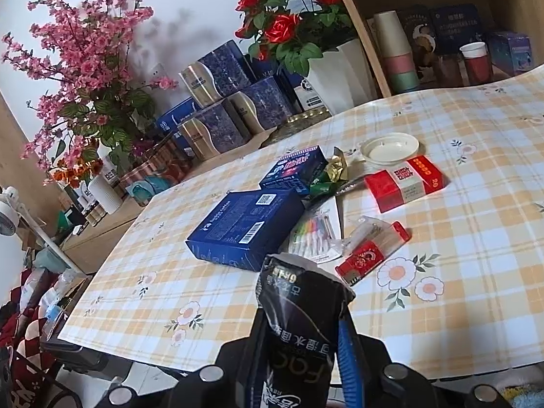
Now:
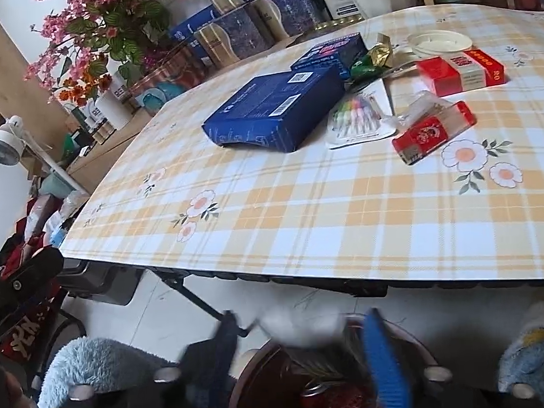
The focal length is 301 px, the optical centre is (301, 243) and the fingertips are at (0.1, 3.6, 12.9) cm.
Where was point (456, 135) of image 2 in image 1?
[391, 253]
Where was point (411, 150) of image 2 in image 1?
[351, 275]
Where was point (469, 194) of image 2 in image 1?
[395, 311]
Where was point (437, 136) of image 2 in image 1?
[374, 259]
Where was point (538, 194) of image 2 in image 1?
[455, 303]
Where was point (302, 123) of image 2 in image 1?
[267, 246]
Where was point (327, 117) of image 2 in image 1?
[289, 237]
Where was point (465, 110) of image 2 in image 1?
[400, 229]
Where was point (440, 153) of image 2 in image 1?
[376, 273]
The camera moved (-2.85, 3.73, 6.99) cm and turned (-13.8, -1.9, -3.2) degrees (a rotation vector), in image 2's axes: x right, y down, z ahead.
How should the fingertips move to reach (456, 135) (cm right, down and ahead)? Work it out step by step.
Match in image 1: (391, 253)
Lens distortion: too large to triangulate
Depth by eye ≈ 22.0 cm
Right of the camera ≈ 13.1 cm
Down from the camera ≈ -9.2 cm
From the fingertips = (right, down, depth) - fingertips = (13.1, -9.2, 22.0) - (0.1, 3.6, 12.9) = (13.0, -12.8, 9.1) cm
Would closing now pinch that exact spot? no
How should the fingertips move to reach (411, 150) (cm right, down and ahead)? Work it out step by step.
Match in image 1: (351, 275)
Lens distortion: too large to triangulate
Depth by eye ≈ 21.8 cm
Right of the camera ≈ 8.6 cm
Down from the camera ≈ -7.3 cm
From the fingertips = (right, down, depth) - fingertips = (8.6, -7.3, 21.8) - (0.1, 3.6, 12.9) = (8.5, -10.9, 8.9) cm
Would closing now pinch that exact spot? no
